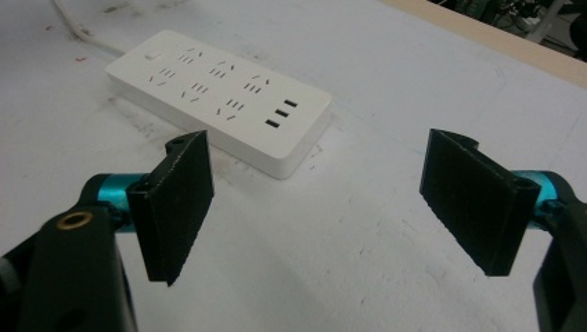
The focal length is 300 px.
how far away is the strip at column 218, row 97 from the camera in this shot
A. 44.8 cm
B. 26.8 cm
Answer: B. 26.8 cm
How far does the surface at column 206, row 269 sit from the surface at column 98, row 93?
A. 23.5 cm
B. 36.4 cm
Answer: A. 23.5 cm
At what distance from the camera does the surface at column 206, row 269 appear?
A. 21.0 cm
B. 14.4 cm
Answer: A. 21.0 cm
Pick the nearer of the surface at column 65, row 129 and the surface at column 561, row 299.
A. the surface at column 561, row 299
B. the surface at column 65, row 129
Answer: A. the surface at column 561, row 299
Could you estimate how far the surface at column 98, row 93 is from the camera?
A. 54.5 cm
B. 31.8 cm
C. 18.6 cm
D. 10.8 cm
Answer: B. 31.8 cm
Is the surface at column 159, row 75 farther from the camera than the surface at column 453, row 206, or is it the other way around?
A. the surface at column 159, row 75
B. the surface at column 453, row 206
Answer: A. the surface at column 159, row 75
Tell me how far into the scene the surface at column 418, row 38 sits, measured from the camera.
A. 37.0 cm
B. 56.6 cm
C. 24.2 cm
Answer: A. 37.0 cm
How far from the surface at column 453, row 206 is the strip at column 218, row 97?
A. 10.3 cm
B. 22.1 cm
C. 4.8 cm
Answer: B. 22.1 cm
